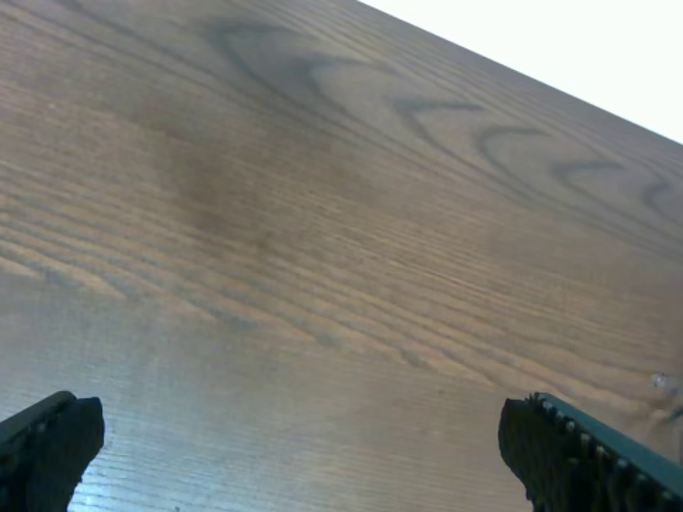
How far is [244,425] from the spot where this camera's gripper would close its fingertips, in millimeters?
296

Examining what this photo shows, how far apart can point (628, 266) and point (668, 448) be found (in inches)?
7.86

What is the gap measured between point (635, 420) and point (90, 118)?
61.1 centimetres

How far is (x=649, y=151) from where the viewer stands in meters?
0.603

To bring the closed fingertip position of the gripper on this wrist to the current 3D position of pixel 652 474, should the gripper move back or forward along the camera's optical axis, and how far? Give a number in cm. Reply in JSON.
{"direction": "back", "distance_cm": 2.7}

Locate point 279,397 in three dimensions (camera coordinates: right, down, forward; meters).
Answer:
(-0.052, 0.117, 0.378)

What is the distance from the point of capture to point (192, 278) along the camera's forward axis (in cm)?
36.9

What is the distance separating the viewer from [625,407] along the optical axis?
1.681ft

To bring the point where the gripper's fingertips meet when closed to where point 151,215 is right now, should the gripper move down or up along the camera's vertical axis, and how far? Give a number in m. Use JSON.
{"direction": "up", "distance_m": 0.067}

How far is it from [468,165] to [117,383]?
0.391 metres

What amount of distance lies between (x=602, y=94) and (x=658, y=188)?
13.9 centimetres

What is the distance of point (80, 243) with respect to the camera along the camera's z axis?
34.2 centimetres

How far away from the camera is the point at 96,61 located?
0.371 metres

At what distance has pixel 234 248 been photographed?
15.21 inches

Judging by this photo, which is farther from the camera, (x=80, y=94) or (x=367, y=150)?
(x=367, y=150)

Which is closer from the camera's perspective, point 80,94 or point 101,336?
point 101,336

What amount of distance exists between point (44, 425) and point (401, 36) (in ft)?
1.658

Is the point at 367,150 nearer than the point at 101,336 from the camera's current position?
No

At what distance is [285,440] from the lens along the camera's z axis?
0.374m

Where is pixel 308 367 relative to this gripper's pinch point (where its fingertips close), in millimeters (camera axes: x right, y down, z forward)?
(-21, 61, 297)

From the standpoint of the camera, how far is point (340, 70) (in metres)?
0.459

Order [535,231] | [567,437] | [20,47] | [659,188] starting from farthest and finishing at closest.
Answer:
[659,188], [535,231], [20,47], [567,437]

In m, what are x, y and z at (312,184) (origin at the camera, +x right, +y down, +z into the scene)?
(-0.028, -0.066, 0.424)

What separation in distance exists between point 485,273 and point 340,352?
17.5 cm

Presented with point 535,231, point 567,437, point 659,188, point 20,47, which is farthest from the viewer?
point 659,188

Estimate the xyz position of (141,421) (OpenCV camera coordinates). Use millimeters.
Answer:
(-151, 125, 337)

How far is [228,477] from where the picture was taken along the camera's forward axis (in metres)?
0.353
